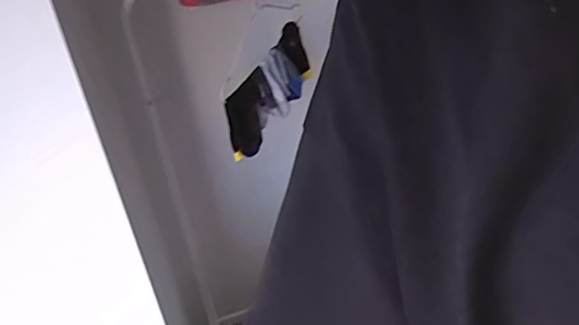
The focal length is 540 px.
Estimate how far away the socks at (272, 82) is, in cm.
118.5
